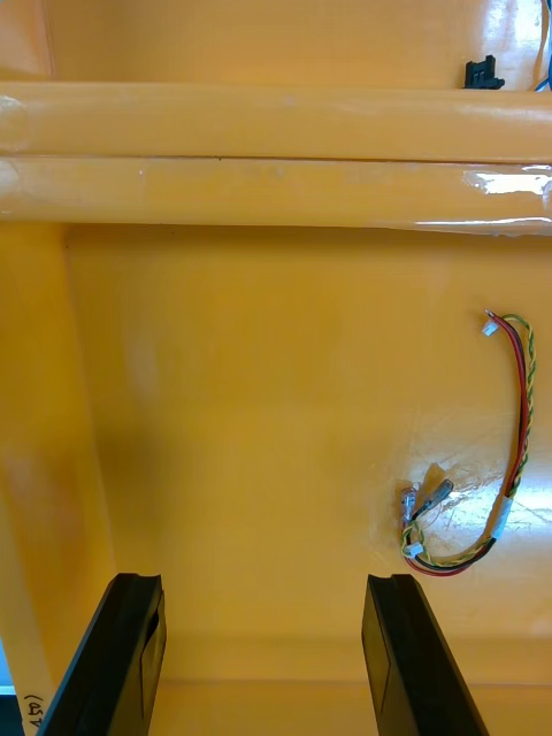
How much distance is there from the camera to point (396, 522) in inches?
8.97

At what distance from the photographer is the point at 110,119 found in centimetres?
10.3

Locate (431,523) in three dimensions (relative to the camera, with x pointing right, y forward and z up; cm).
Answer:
(8.4, 22.8, -7.9)

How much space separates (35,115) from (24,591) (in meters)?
0.16

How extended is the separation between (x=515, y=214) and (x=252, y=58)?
0.338 feet

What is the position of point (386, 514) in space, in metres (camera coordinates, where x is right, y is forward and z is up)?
(0.060, 0.226, -0.073)

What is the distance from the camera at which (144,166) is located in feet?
0.35

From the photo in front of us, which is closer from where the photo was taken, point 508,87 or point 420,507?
point 508,87

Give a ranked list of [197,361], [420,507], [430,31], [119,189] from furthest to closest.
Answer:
[420,507], [197,361], [430,31], [119,189]

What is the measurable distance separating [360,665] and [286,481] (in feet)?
0.43

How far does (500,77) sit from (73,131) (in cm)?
14.3

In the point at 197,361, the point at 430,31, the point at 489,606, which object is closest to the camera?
the point at 430,31

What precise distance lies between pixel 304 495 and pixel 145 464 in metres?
0.08

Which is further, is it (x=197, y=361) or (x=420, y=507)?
(x=420, y=507)

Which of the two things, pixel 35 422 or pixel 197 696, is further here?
pixel 197 696

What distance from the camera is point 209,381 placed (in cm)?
19.8

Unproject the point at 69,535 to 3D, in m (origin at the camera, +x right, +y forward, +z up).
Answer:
(-0.086, 0.196, -0.073)

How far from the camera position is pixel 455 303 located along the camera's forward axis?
0.607ft

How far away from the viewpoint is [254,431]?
0.682ft

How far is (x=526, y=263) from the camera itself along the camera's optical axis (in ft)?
0.59

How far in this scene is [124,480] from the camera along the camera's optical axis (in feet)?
0.71

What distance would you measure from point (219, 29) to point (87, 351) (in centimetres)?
12.9

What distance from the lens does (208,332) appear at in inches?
7.47
